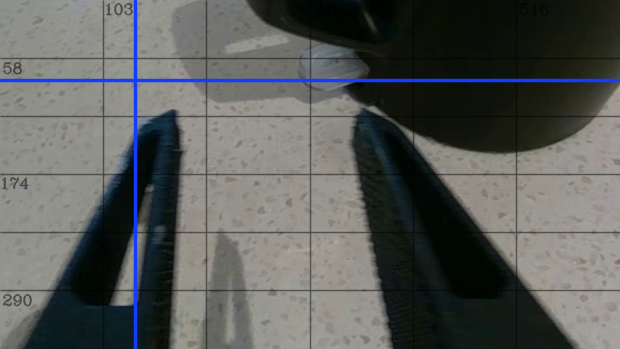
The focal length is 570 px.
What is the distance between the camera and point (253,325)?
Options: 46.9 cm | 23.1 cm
23.1 cm
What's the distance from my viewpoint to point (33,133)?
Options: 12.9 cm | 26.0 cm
26.0 cm
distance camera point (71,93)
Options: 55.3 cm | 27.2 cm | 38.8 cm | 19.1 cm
27.2 cm
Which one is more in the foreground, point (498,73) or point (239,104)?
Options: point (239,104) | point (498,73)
point (498,73)
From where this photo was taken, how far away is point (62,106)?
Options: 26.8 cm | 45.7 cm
26.8 cm
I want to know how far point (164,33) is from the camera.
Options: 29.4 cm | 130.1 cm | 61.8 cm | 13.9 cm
29.4 cm
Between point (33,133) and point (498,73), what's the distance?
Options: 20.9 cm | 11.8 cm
20.9 cm
